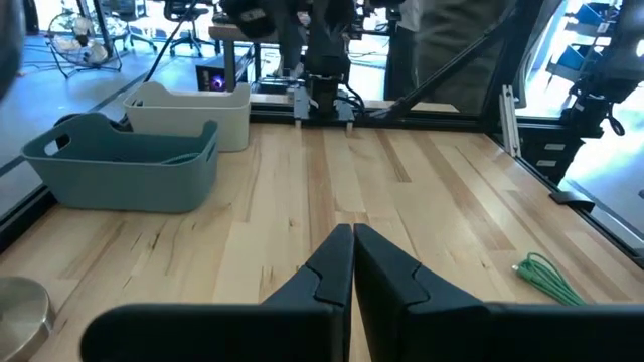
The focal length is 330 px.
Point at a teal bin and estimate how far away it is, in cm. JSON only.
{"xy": [117, 170], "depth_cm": 36.6}
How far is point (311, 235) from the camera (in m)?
0.405
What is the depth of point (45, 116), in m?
2.497
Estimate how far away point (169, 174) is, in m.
0.376
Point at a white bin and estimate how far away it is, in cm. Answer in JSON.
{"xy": [166, 112], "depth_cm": 49.2}
